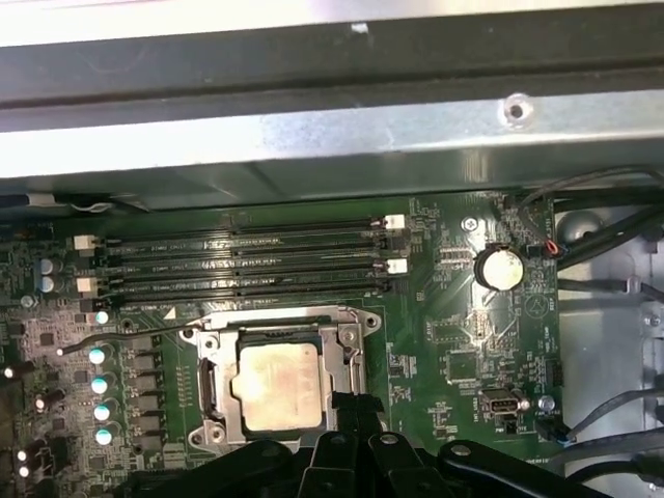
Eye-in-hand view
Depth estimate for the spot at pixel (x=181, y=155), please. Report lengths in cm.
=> 6.0 cm
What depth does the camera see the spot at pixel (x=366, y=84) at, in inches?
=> 2.3 in
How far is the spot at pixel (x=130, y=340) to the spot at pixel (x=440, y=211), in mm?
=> 174 mm
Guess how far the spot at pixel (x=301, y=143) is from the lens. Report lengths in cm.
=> 6.0 cm
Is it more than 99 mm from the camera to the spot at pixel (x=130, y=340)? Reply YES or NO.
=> YES
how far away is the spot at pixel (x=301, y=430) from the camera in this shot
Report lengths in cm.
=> 20.7 cm
